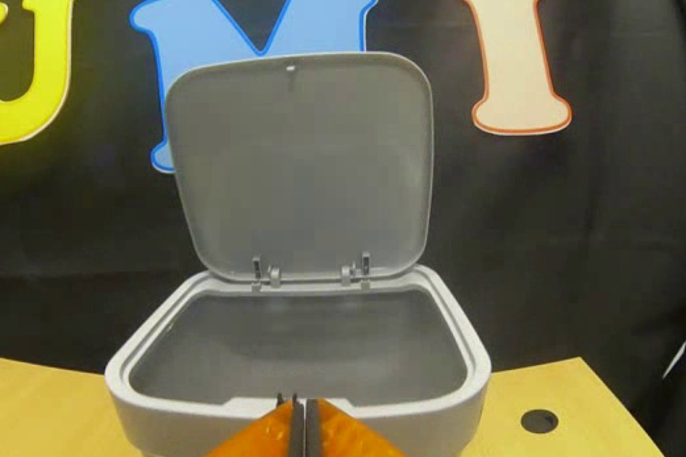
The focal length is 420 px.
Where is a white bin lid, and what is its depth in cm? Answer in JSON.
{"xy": [299, 131], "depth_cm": 29.5}
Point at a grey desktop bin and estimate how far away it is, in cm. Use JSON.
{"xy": [317, 315], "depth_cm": 35.0}
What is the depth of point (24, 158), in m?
0.536
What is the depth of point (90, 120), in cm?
53.2
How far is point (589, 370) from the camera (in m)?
0.558
